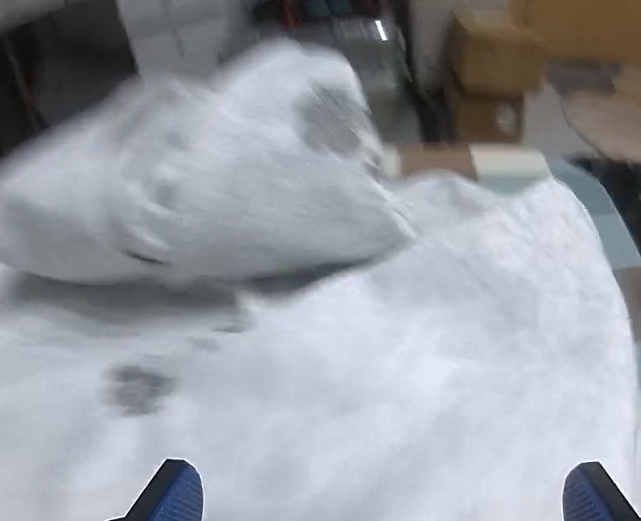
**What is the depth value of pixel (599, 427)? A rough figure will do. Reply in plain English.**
Estimated at 7 inches.

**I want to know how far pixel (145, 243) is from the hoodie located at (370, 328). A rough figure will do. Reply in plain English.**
I get 5 inches.

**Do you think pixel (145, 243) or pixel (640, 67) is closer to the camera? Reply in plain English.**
pixel (145, 243)

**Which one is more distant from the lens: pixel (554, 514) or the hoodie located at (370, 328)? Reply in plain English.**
That's the hoodie located at (370, 328).

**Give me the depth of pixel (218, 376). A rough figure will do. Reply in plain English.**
That's 11 inches.

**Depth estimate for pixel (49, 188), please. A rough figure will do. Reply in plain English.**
About 11 inches.

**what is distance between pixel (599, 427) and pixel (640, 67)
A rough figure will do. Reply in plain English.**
Approximately 84 inches.

